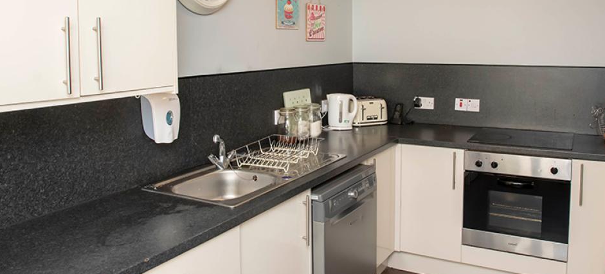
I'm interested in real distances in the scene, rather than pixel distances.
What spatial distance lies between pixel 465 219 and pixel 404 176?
42 centimetres

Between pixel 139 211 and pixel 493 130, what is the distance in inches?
92.1

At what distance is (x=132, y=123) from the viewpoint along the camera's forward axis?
2.28 meters

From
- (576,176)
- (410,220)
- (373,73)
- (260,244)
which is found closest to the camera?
(260,244)

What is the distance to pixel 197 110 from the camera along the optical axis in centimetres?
261

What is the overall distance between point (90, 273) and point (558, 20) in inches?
118

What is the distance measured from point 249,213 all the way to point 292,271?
44cm

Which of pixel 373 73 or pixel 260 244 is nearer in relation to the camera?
pixel 260 244

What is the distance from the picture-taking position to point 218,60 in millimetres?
2747

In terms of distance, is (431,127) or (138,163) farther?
(431,127)

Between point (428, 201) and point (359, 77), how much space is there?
116cm

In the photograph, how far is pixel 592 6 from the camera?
3293 mm

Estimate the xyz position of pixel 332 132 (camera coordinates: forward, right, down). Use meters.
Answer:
(3.55, 0.19, -0.03)

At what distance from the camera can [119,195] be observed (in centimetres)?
220

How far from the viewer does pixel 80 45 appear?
1.62m

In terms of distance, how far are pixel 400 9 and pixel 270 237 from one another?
2282mm

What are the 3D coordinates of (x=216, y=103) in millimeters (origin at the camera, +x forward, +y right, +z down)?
(2735, -400, -154)

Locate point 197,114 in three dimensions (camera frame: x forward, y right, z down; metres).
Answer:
(2.61, -0.47, -0.10)

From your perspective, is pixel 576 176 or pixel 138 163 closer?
pixel 138 163

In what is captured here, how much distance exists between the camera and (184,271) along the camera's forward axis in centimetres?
172

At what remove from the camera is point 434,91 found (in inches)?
150

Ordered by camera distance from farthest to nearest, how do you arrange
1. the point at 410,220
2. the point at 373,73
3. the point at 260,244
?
the point at 373,73, the point at 410,220, the point at 260,244

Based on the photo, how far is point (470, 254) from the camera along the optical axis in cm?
324
